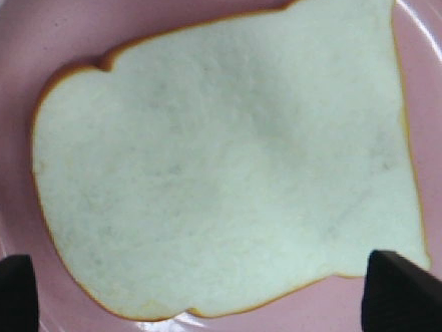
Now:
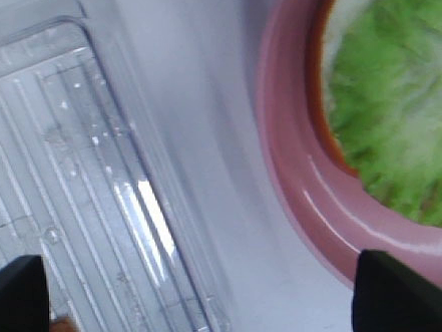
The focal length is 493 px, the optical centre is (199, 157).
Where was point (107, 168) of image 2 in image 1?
out of view
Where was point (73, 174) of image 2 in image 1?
out of view
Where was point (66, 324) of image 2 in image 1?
out of view
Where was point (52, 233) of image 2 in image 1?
out of view
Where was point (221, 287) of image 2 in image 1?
out of view
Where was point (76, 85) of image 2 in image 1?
out of view
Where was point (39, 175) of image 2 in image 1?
out of view
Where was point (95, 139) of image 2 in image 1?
out of view
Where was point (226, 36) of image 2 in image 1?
out of view
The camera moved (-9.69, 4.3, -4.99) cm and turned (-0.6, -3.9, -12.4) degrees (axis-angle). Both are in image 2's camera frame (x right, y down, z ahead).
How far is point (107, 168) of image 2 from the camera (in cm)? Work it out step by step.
Same point in image 1: out of view, so can't triangulate
Estimated depth ≈ 24.5 cm
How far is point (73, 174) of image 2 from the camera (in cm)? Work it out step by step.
Same point in image 1: out of view, so can't triangulate
Estimated depth ≈ 24.5 cm
